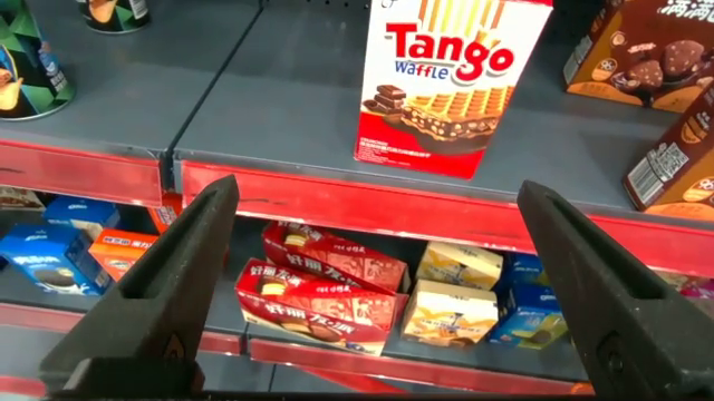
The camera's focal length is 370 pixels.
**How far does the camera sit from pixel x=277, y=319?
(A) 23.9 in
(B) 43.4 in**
A

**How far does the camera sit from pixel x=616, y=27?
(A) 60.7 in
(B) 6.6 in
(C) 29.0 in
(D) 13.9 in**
D

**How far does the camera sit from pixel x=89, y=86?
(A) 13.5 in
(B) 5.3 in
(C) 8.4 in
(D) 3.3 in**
A

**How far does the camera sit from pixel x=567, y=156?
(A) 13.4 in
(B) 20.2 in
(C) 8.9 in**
A

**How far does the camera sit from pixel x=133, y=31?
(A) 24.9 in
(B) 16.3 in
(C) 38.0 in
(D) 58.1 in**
B

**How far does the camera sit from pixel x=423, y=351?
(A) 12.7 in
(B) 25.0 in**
B

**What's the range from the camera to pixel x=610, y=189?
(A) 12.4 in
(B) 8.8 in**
A

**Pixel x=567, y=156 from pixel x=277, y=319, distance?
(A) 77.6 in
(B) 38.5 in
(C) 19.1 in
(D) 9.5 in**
C

